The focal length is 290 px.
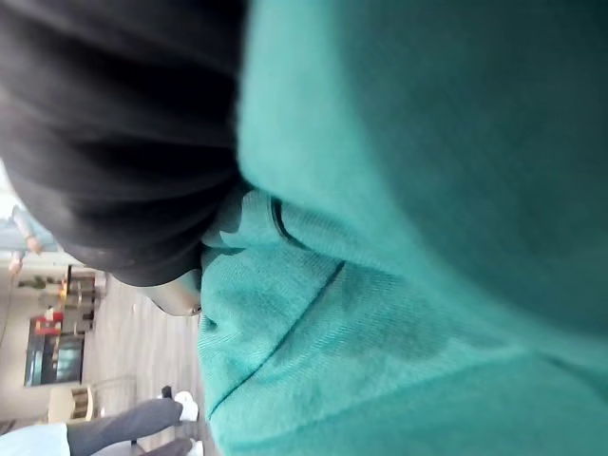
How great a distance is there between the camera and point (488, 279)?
62 millimetres

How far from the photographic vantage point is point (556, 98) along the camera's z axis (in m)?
0.05

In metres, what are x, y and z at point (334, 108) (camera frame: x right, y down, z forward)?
(0.007, -0.024, 0.052)

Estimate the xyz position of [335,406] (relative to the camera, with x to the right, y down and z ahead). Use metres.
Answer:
(0.010, 0.044, 0.076)

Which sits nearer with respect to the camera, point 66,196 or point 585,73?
point 585,73

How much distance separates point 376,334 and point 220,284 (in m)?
0.05

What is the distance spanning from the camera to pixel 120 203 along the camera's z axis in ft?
0.24

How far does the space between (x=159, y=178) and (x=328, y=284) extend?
0.05 metres

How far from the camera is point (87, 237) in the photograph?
7.7cm

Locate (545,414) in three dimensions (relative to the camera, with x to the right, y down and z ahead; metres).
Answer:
(0.057, 0.040, 0.064)

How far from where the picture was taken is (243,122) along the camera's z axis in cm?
6.3

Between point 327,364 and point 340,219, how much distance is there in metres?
0.04

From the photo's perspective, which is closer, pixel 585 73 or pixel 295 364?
pixel 585 73

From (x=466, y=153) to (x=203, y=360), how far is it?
0.09m

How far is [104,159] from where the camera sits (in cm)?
6.5

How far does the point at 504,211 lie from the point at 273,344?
0.06m

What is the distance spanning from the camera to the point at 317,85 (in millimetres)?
51

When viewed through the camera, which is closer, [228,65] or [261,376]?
[228,65]

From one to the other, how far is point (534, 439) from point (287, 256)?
0.232 ft

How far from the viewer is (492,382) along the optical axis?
6.9 cm

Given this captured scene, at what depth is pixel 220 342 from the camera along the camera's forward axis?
0.286 ft
